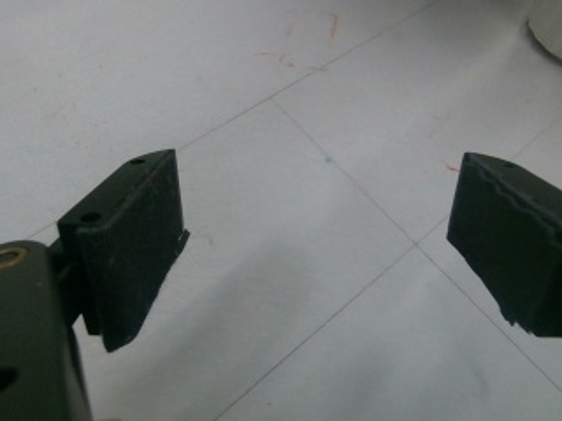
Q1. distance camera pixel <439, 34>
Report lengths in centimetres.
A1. about 19.7 centimetres

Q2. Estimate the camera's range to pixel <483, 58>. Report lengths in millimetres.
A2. about 192 millimetres

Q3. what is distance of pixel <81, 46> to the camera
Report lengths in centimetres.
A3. about 18.7 centimetres

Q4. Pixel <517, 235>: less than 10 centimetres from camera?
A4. yes

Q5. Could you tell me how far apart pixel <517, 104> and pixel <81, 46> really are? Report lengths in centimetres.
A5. about 21.5 centimetres

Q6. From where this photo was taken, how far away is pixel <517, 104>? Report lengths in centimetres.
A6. about 18.0 centimetres

